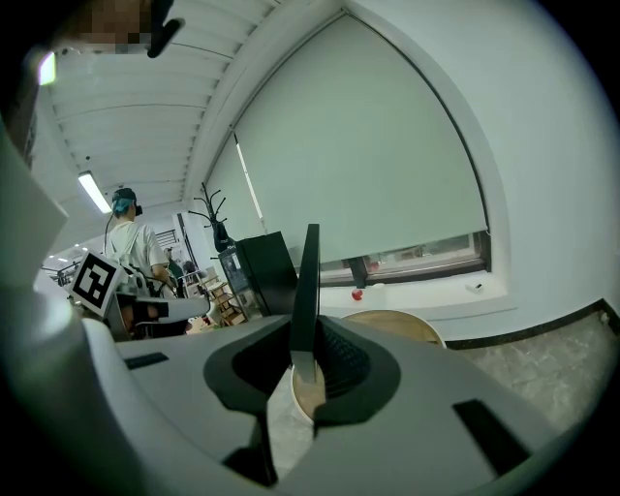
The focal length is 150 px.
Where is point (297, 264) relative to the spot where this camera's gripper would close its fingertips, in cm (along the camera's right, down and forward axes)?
(-10.8, 12.8, 129.9)

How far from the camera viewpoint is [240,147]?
145.3 centimetres

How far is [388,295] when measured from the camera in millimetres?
867

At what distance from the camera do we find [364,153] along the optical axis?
0.767m

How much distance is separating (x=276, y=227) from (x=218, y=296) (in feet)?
5.927

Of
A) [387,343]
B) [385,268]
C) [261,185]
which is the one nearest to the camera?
[387,343]

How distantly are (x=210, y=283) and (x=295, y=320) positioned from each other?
356.2cm

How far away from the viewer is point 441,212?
0.615 metres

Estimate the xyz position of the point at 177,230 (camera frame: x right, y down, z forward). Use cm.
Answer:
(-464.5, -56.9, 414.4)

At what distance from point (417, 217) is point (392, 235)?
176mm

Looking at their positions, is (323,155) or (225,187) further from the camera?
(225,187)

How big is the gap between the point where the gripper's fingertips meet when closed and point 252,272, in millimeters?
847

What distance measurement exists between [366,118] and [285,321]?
106.7cm

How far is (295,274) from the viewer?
3.773ft

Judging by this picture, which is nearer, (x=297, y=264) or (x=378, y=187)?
(x=378, y=187)

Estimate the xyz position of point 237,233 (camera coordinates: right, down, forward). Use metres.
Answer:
(-1.045, -0.179, 2.010)

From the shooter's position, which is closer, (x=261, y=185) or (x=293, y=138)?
(x=293, y=138)

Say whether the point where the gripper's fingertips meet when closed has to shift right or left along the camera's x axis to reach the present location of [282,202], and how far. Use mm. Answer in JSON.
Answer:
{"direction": "left", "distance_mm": 241}

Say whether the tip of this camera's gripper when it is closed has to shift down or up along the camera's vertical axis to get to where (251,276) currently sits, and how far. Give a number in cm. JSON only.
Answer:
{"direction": "down", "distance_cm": 13.6}

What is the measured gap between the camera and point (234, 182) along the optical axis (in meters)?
1.707

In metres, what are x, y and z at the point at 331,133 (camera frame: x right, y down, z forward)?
(0.147, -0.756, 0.837)

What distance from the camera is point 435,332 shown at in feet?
1.351

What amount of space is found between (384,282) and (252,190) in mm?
1572

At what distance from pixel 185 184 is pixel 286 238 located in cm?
294.9

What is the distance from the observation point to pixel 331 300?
111.6cm

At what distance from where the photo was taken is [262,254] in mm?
950

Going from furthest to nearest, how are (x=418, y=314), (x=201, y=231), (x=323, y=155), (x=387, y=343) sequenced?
(x=201, y=231) → (x=323, y=155) → (x=418, y=314) → (x=387, y=343)
